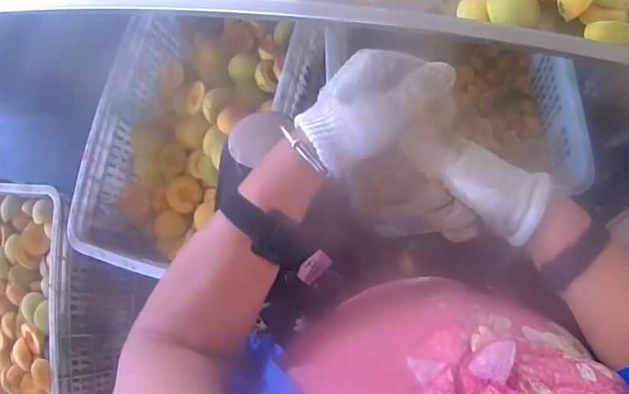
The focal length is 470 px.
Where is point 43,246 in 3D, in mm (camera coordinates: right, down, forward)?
(-506, 101, 765)

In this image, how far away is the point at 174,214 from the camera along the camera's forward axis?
788mm

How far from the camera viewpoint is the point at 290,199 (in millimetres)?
371

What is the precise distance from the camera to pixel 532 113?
747 mm

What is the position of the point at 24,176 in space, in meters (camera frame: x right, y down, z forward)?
(-0.856, -0.037, 1.188)

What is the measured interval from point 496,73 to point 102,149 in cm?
72.0

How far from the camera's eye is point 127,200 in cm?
82.6

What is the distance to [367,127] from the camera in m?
0.357

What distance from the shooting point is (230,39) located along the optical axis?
0.862 meters

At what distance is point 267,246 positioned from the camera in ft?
1.195

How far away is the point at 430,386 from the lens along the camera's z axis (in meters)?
0.261

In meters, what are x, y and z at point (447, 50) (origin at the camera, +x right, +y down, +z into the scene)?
(0.248, -0.276, 0.832)

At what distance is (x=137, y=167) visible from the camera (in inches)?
32.58
